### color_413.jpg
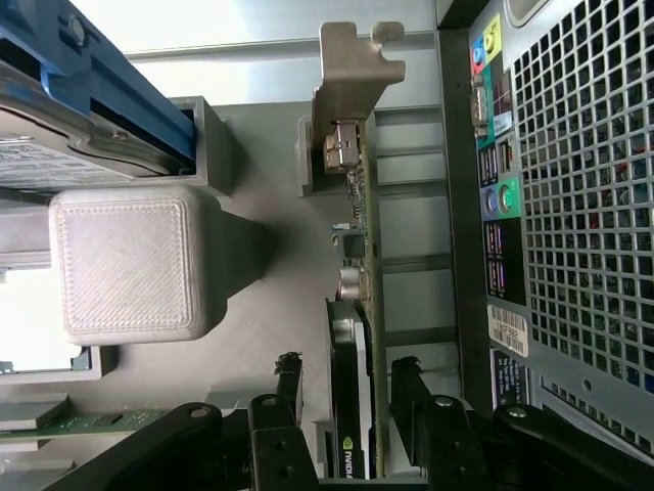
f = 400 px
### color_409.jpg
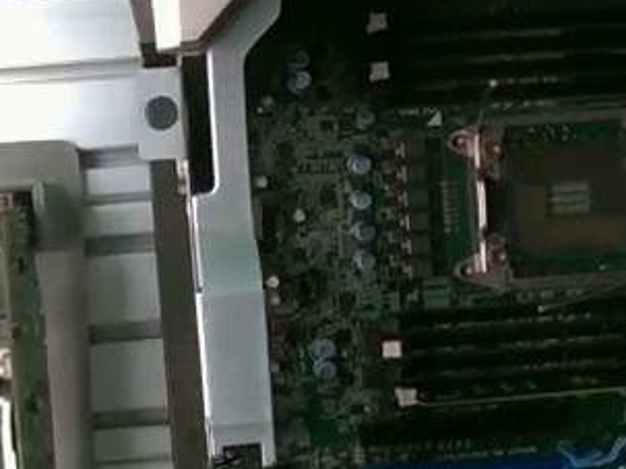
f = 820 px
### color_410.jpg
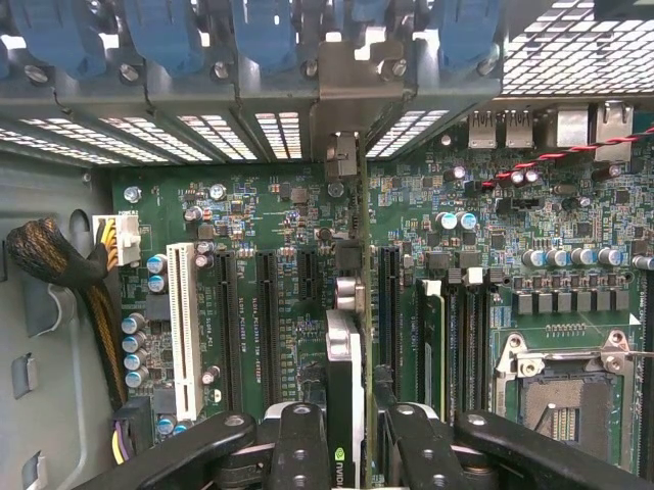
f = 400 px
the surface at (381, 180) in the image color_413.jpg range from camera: 216 millimeters.
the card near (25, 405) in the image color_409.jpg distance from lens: 288 millimeters.
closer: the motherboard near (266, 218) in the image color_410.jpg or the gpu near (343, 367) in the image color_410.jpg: The gpu.
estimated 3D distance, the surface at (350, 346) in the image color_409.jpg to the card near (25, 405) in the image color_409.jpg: 141 millimeters.
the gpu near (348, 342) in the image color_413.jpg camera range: 137 millimeters.
